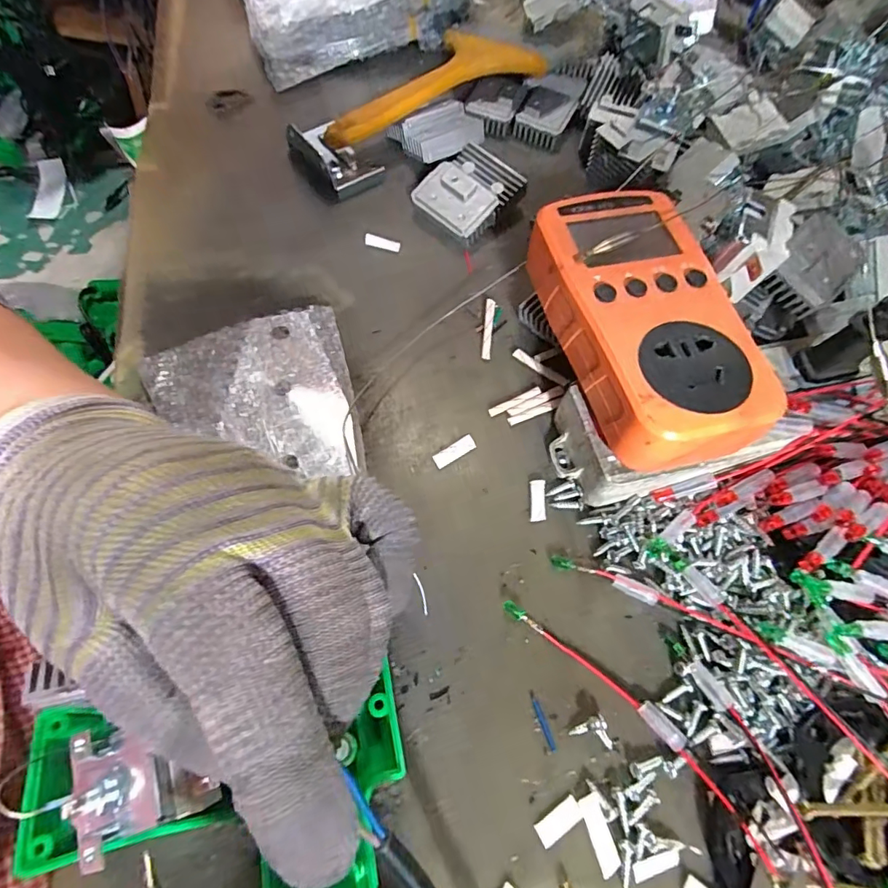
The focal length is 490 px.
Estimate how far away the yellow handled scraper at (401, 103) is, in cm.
32.0
